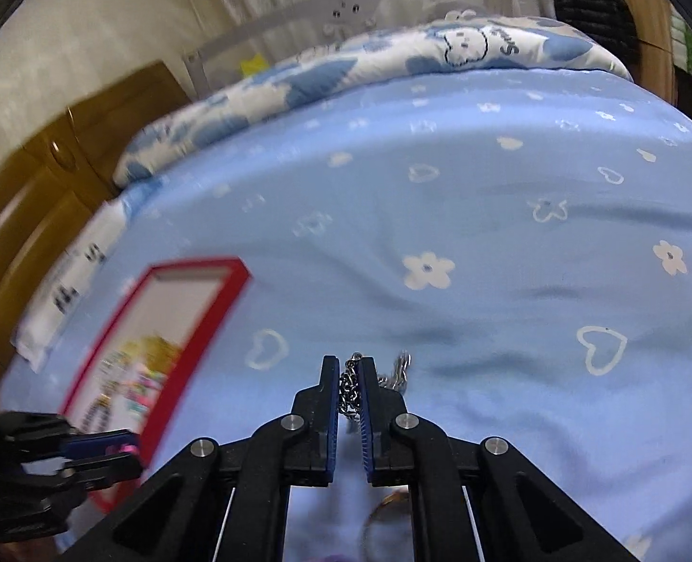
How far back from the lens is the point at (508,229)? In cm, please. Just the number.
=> 22.7
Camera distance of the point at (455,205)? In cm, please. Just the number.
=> 26.8
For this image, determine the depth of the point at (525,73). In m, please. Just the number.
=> 0.544
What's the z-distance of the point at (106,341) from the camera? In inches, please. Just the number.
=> 11.8
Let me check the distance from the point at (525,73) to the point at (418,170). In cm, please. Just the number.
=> 64.1
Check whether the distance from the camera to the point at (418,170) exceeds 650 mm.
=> No.
